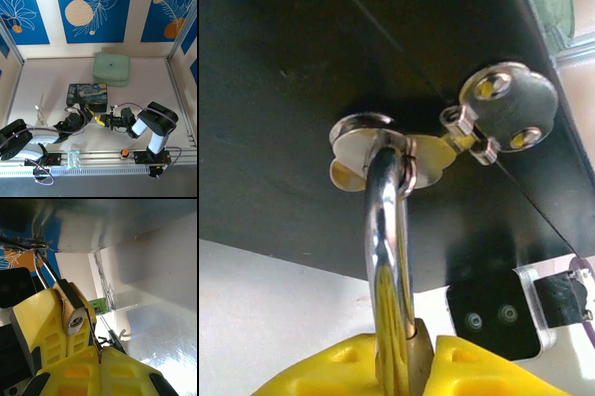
The range from the camera to the hasp at 351,148 is 0.076m.
The camera depth at point 207,382 is 0.134m.
In the comparison between point 459,302 and the brass padlock at 426,348, the closer to the camera is the brass padlock at 426,348.
The hasp at 351,148 lies at a distance from point 586,172 of about 0.059m.
Of the two, point 509,221 and point 461,286, the farther is point 461,286.
Point 207,382 lies at a distance from the brass padlock at 426,348 of about 0.093m.
